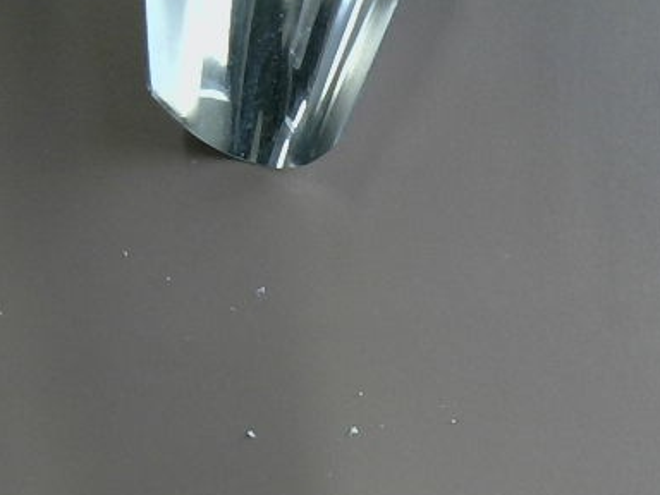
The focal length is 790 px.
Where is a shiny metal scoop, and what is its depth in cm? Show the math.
Pixel: (267, 19)
Opposite edges: (148, 48), (377, 48)
Size in pixels = 377 - 148 = 229 px
Physical size ≈ 7.8 cm
Distance from the camera = focal length · physical size / size in pixels = 790 · 7.8 / 229 = 26.9 cm
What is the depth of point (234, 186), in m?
0.301
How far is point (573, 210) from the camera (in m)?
0.299
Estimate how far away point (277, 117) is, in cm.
28.1
